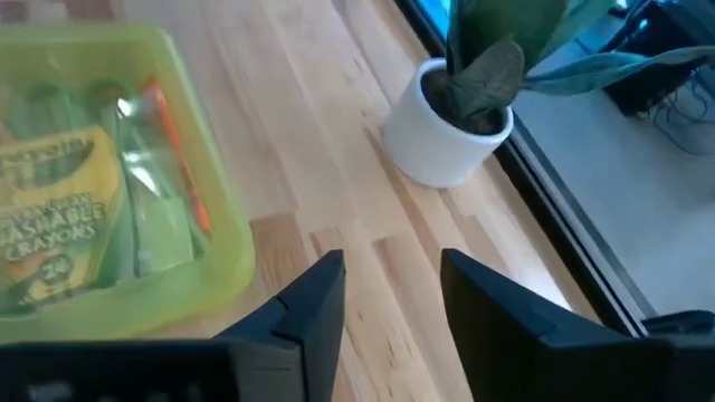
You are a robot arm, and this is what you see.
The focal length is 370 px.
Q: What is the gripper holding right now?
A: The gripper is not holding anything.
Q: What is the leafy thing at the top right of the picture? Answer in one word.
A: Plant
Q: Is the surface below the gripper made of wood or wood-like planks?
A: Yes, the surface has a light wood plank look.
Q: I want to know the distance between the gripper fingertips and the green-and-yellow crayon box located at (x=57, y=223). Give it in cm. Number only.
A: 19.4
